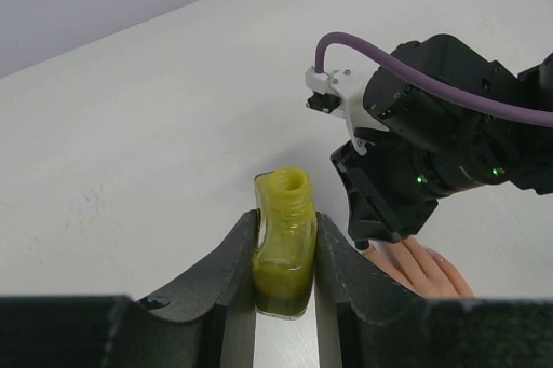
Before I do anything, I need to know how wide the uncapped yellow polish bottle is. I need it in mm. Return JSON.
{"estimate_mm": 17}
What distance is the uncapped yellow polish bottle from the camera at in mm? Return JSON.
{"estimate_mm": 119}
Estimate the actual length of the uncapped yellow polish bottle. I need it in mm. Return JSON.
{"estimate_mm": 46}
